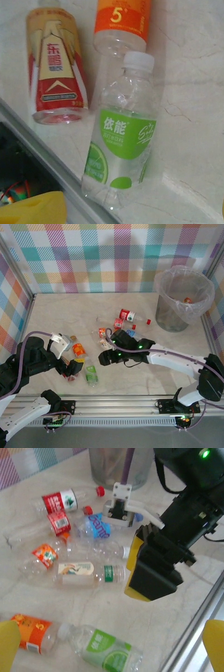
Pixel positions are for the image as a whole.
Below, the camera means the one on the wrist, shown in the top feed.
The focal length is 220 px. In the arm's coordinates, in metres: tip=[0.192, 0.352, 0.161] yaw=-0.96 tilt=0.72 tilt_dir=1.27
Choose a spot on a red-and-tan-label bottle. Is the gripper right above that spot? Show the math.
Red-and-tan-label bottle: at (54, 70)
Going straight down, the gripper lands at: (211, 165)
Error right in the image ~ -0.158 m
Error up in the image ~ 0.108 m
Image right, in the arm's axes = (cos(yaw), sin(yaw)) = (cos(-0.96), sin(-0.96)) = (0.574, -0.819)
Image up, in the arm's axes = (-sin(yaw), cos(yaw)) = (0.819, 0.574)
Move = error right * image right + error up * image up = -0.158 * (0.574, -0.819) + 0.108 * (0.819, 0.574) = (-0.002, 0.191) m
Target = tip + move = (0.192, 0.352) + (-0.002, 0.191) = (0.190, 0.543) m
Distance to move = sqrt((-0.002)**2 + 0.191**2) = 0.191 m
Lined up (within 0.02 m)? 0.191 >= 0.02, so no
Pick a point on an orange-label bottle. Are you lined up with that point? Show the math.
Orange-label bottle: at (121, 17)
Going straight down, the gripper lands at: (211, 165)
Error right in the image ~ -0.064 m
Error up in the image ~ 0.145 m
Image right, in the arm's axes = (cos(yaw), sin(yaw)) = (cos(-0.96), sin(-0.96)) = (0.574, -0.819)
Image up, in the arm's axes = (-sin(yaw), cos(yaw)) = (0.819, 0.574)
Move = error right * image right + error up * image up = -0.064 * (0.574, -0.819) + 0.145 * (0.819, 0.574) = (0.082, 0.136) m
Target = tip + move = (0.192, 0.352) + (0.082, 0.136) = (0.274, 0.488) m
Distance to move = sqrt(0.082**2 + 0.136**2) = 0.159 m
Lined up (within 0.02 m)? 0.159 >= 0.02, so no
